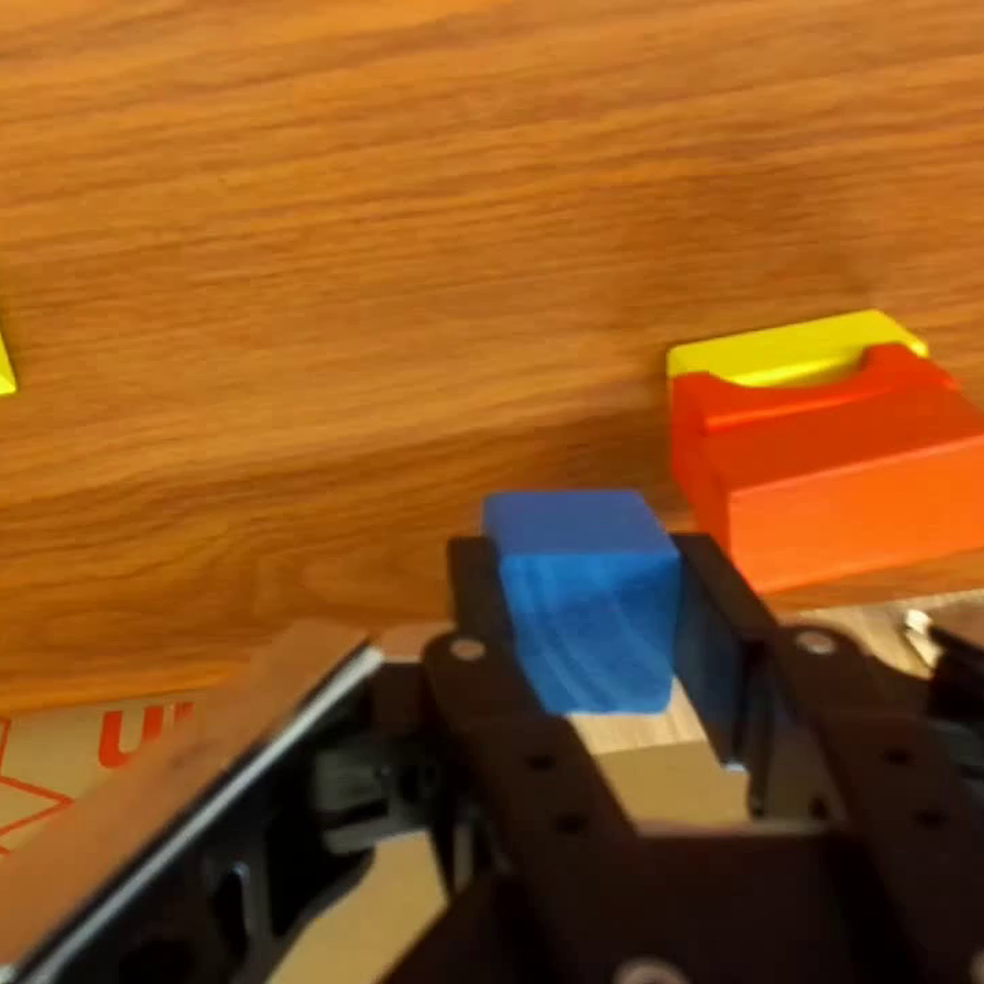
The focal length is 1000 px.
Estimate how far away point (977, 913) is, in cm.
7.6
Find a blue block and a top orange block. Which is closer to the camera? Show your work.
Blue block: pixel (592, 615), depth ≈ 16.2 cm
Top orange block: pixel (869, 500), depth ≈ 22.1 cm
Comparison: 16.2 < 22.1
Closer to the camera: blue block
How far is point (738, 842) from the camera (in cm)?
9.4
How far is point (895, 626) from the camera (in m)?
0.35
